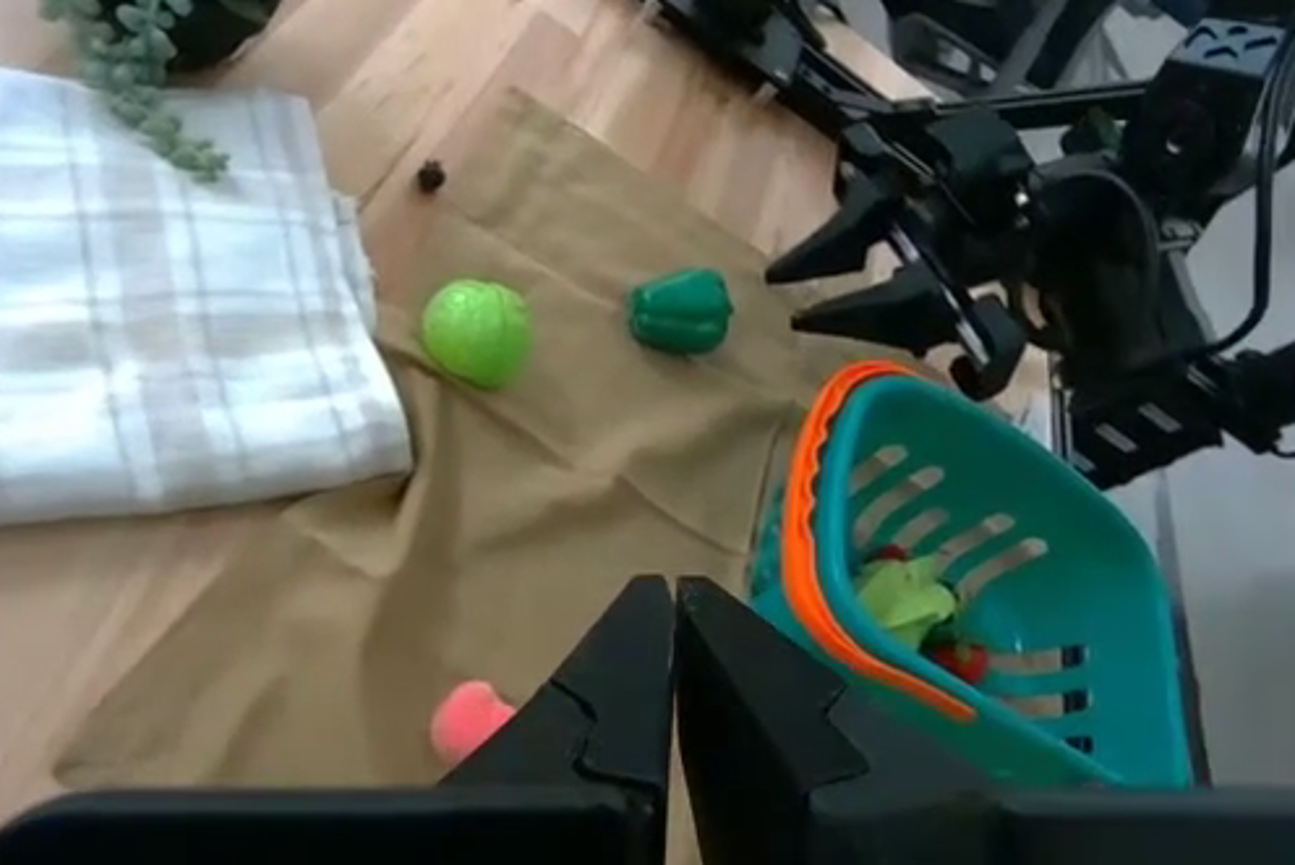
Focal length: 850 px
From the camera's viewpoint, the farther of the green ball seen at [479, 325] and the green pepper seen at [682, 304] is the green pepper.
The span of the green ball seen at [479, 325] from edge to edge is 49 millimetres.
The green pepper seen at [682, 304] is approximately 54 millimetres in width.
